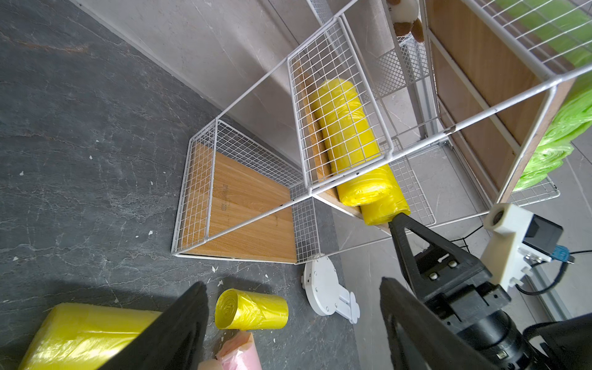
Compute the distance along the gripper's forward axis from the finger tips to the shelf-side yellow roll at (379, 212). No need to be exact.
12 centimeters
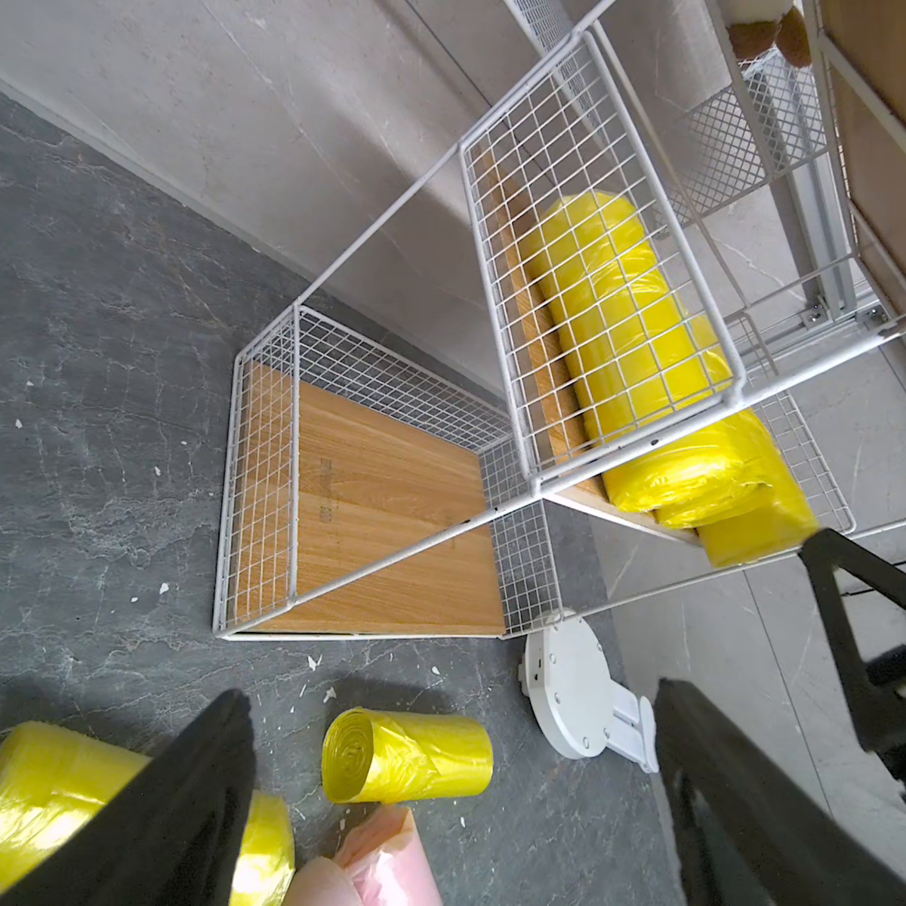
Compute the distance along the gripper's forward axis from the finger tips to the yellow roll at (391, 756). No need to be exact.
14 centimeters
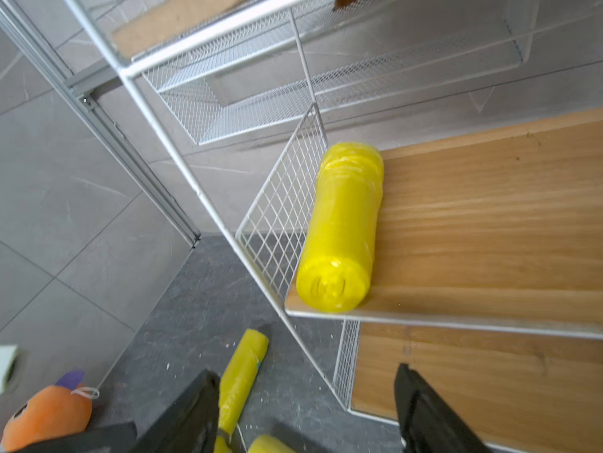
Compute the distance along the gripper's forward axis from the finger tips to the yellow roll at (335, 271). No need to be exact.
6 centimeters
